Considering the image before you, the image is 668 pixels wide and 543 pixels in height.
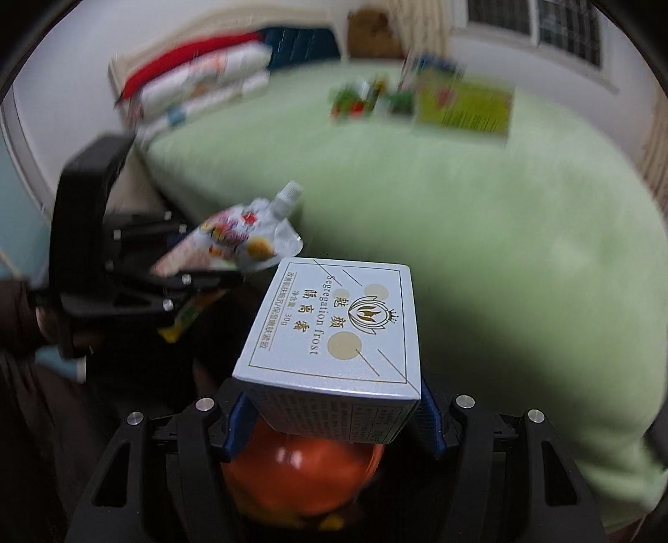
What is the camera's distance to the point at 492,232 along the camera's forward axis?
161 millimetres

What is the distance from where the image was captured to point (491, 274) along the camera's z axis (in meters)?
0.15

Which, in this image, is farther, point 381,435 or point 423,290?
point 423,290

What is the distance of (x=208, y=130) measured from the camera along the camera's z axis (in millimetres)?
528

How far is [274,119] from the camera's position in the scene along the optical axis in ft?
1.44

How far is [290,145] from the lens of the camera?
316 mm

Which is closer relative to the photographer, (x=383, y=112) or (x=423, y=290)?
(x=423, y=290)

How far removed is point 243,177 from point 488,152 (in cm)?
31.7

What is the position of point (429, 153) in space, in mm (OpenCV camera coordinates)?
(103, -150, 240)

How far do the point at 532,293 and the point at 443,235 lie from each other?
0.252ft

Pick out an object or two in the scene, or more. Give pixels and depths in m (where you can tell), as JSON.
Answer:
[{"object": "green bed", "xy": [480, 217], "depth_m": 0.170}, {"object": "orange bin", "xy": [301, 476]}, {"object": "pale blue cosmetic box", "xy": [334, 330], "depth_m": 0.087}]

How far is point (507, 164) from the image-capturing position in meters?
0.22

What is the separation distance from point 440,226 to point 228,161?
1.111ft

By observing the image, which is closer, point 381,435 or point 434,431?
point 434,431

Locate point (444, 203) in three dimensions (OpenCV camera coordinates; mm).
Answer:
(88, -70, 187)

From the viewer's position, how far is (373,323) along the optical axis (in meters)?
0.09

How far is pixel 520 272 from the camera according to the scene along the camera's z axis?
14.0 centimetres

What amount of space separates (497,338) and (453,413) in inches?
4.01
